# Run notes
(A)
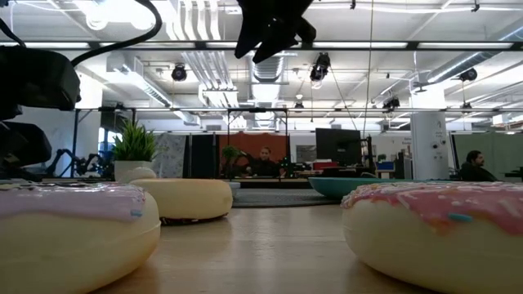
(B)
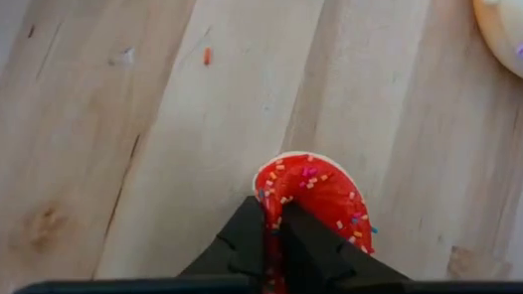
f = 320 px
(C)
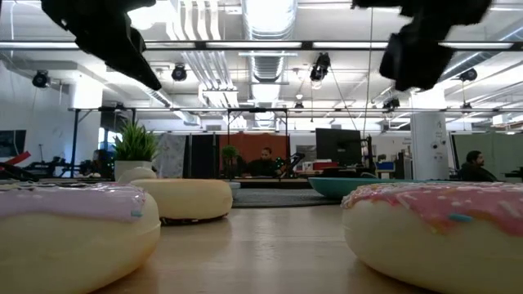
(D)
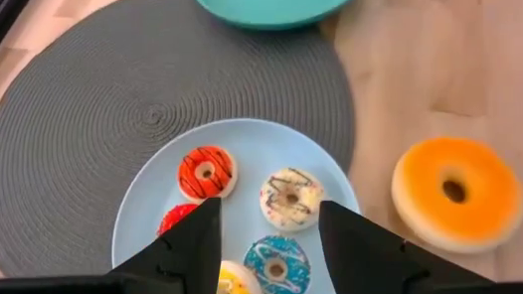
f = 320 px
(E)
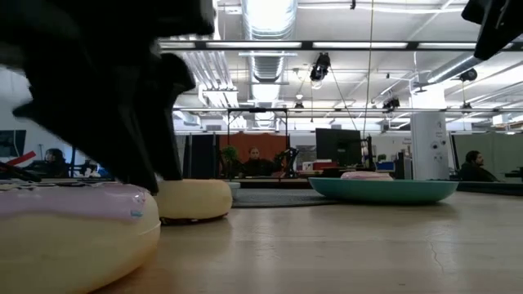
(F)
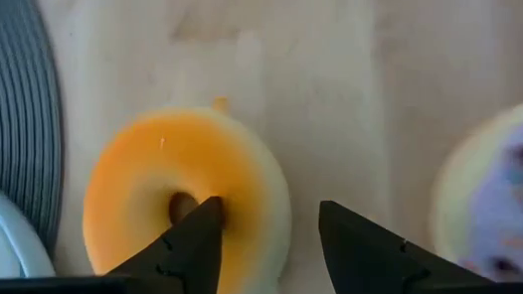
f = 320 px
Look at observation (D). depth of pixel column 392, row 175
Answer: approx. 26.2 cm
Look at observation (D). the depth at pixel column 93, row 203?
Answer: approx. 27.7 cm
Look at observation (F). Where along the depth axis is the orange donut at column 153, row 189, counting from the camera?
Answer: approx. 12.3 cm
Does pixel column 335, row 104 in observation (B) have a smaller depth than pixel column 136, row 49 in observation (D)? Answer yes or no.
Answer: yes
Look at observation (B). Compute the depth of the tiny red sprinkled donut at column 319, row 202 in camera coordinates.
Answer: approx. 9.6 cm
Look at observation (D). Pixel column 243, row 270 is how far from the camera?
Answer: approx. 20.3 cm
